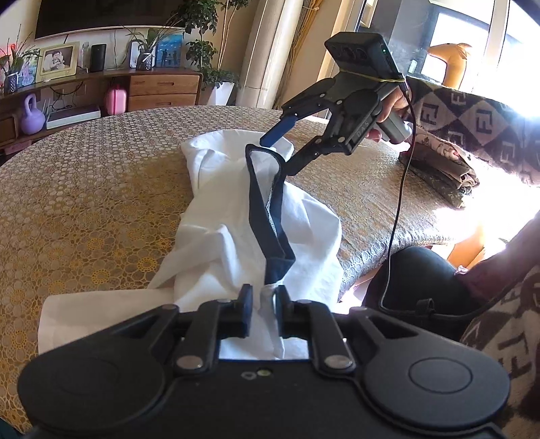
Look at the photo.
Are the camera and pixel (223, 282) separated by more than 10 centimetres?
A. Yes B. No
A
